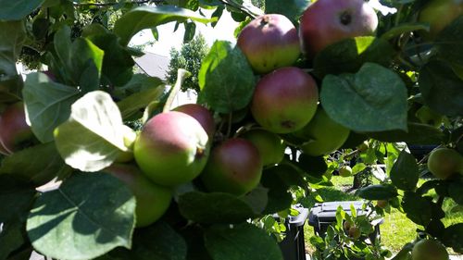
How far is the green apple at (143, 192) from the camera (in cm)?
43.3
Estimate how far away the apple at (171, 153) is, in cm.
42.6
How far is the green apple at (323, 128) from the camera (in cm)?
53.2
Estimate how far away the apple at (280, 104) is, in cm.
48.4
